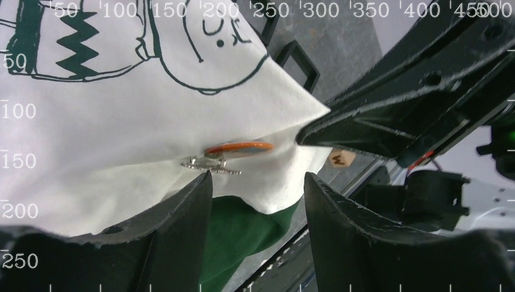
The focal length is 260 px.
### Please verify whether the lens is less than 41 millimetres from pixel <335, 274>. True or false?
false

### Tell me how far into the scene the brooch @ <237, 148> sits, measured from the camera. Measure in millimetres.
About 162 millimetres.

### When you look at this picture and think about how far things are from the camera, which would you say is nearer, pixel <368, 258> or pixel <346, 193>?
Pretty sure it's pixel <368, 258>.

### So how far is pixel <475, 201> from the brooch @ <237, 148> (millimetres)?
Looks like 360 millimetres.

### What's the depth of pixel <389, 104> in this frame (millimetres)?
I'd estimate 161 millimetres.

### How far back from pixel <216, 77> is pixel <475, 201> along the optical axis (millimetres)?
185 millimetres.

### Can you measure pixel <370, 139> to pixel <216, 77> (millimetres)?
It comes to 113 millimetres.

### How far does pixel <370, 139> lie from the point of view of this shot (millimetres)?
Its depth is about 184 millimetres.

